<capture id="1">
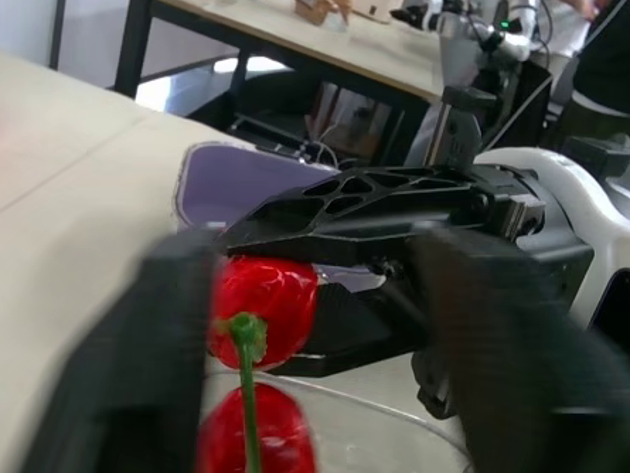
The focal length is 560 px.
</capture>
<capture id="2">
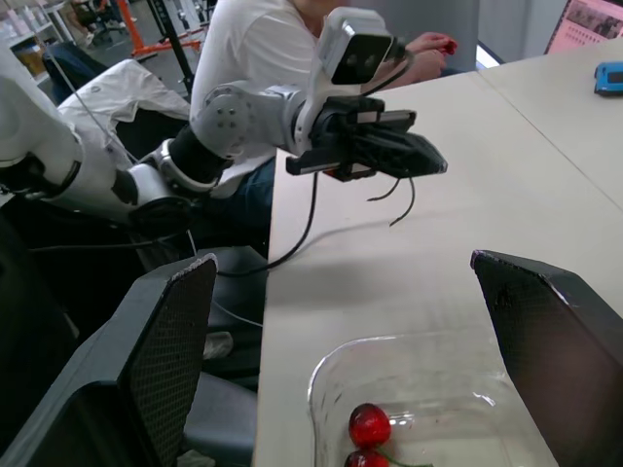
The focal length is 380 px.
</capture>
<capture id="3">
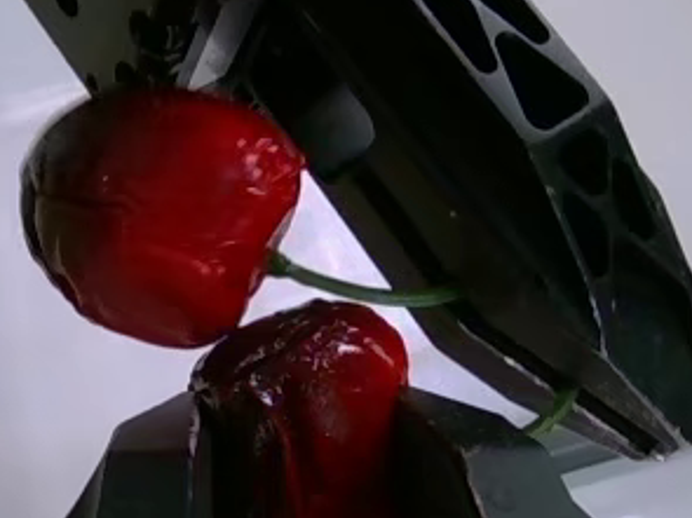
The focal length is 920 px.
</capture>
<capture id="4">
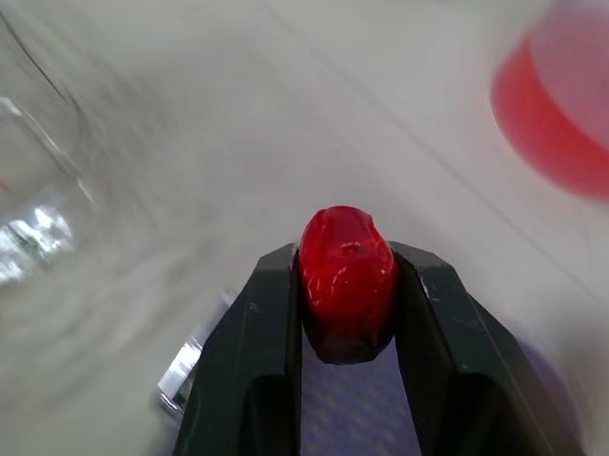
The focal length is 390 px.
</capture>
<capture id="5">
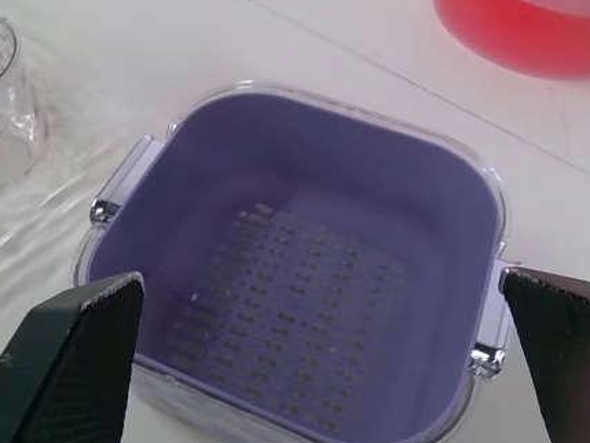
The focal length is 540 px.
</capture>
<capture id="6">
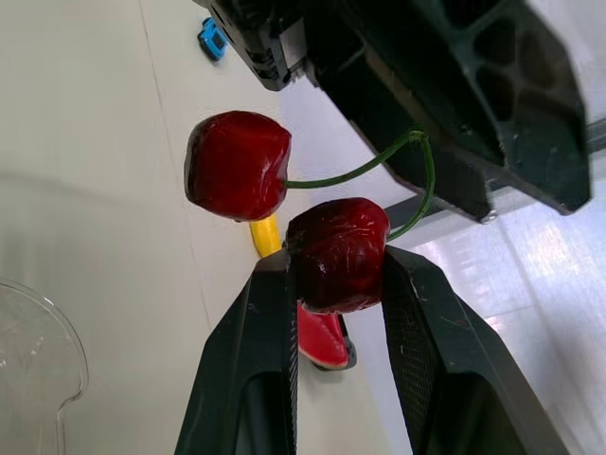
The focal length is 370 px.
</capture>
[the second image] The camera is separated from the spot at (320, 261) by 44.5 cm.
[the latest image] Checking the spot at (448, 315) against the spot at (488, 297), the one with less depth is the spot at (448, 315).
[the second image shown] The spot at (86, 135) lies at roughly 34.6 cm from the camera.
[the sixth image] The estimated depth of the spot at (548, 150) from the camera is 6.5 cm.
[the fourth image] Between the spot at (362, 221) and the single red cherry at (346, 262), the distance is 1.4 cm.
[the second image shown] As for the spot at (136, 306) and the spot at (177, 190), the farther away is the spot at (177, 190).
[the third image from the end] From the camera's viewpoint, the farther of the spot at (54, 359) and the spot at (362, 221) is the spot at (54, 359).
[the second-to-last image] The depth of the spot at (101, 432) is 7.2 cm.
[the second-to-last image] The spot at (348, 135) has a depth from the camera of 24.2 cm.
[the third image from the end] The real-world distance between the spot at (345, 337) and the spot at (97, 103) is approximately 25.7 cm.
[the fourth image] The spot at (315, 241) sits 8.0 cm from the camera.
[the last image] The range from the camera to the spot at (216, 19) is 10.3 cm.
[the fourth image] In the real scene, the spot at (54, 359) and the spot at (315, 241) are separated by 18.9 cm, point to point.
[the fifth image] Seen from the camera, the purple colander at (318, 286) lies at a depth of 26.3 cm.
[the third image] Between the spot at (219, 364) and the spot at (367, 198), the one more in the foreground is the spot at (219, 364).
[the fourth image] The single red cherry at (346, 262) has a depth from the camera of 7.3 cm.
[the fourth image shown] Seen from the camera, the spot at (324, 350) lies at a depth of 8.0 cm.
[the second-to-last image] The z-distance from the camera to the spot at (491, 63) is 39.6 cm.
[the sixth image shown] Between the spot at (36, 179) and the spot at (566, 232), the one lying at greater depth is the spot at (566, 232).
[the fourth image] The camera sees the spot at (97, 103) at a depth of 26.0 cm.
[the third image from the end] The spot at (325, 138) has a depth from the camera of 28.9 cm.
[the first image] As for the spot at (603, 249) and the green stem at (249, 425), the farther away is the spot at (603, 249).
